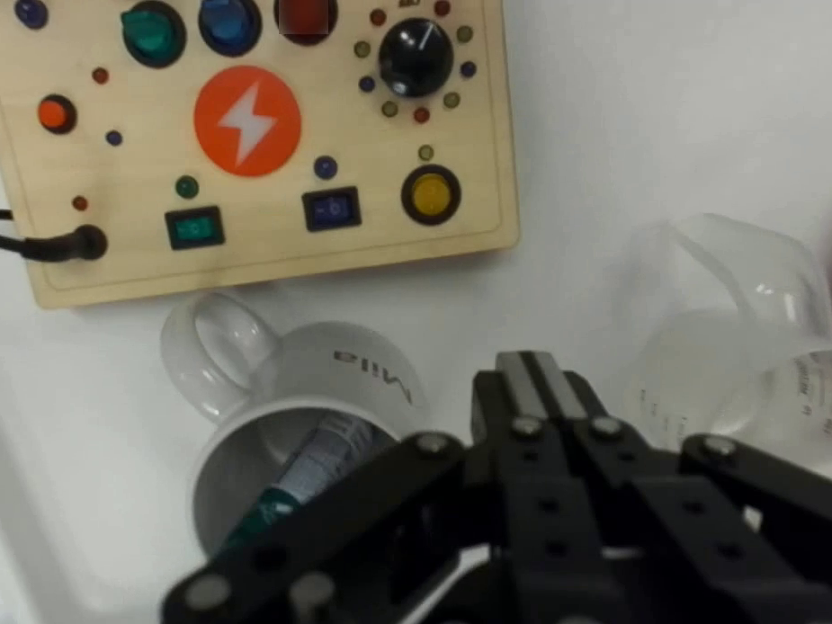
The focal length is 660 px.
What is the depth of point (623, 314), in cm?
29.4
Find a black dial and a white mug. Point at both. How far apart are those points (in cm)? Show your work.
Black dial: pixel (415, 57), depth ≈ 23.2 cm
White mug: pixel (356, 360), depth ≈ 25.0 cm
Gap across the image ≈ 11.0 cm
Depth gap = 25.0 - 23.2 = 1.8 cm
Straight-line distance = √(gap across the image² + depth gap²) = √(11.0² + 1.8²) = 11.1 cm
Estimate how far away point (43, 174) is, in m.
0.255
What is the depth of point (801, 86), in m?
0.269
